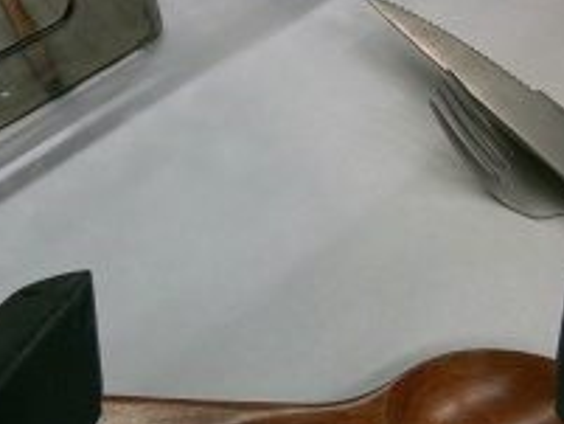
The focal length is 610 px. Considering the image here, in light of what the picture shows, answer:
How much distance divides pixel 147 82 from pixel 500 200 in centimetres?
13.8

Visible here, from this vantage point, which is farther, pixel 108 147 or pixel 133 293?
pixel 108 147

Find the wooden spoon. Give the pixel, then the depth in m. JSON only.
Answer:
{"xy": [388, 422], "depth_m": 0.171}

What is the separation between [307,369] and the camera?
7.38 inches

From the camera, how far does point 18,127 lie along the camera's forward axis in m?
0.225

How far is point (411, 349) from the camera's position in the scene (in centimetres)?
19.1

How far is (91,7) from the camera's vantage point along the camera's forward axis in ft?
0.690

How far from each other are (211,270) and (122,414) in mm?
54

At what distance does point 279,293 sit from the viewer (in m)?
0.199

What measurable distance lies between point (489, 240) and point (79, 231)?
0.140 metres

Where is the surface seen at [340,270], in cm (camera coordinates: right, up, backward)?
(2.0, -2.0, -20.3)

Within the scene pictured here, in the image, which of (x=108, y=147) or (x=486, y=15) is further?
(x=486, y=15)

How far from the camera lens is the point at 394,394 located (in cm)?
17.5

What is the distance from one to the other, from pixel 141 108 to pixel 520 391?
162 mm

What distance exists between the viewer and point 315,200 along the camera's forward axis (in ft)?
0.705

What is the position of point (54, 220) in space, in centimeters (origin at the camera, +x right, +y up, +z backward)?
(-7.8, -0.3, -20.9)

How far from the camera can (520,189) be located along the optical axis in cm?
21.6

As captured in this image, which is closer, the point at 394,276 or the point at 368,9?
the point at 394,276
